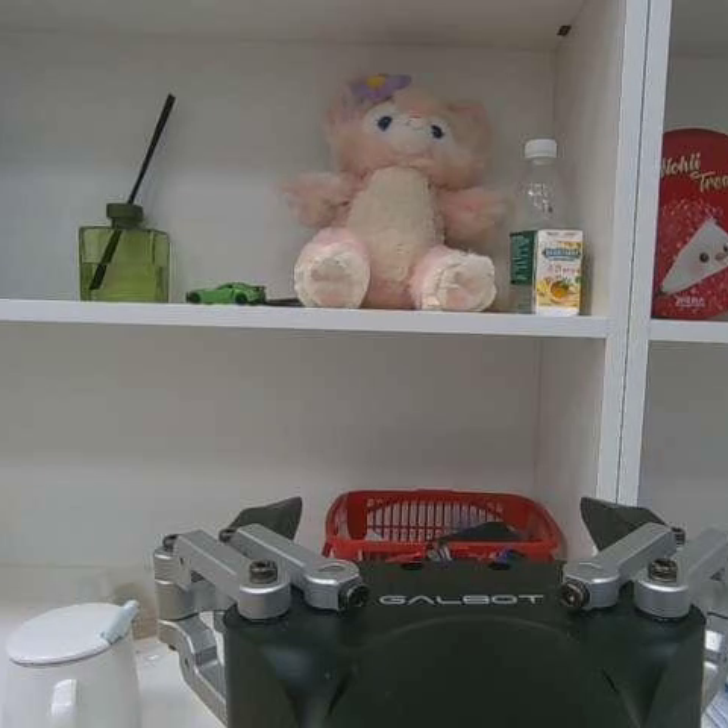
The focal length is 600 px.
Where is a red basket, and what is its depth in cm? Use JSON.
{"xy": [445, 525], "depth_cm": 76.5}
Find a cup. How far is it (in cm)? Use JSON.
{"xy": [69, 666], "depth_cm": 41.9}
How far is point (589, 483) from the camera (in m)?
0.559
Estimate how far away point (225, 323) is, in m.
0.511
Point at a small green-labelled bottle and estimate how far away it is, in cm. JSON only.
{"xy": [543, 226], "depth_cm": 59.7}
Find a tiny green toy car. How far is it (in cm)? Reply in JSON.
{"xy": [228, 293], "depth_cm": 60.9}
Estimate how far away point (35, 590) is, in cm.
70.9
